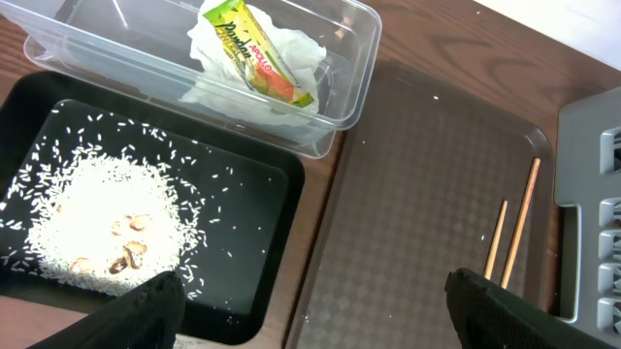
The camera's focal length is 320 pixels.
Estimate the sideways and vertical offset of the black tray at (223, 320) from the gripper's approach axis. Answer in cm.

8.8 cm to the left, 19.3 cm down

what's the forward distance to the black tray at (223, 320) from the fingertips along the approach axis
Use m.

0.144 m

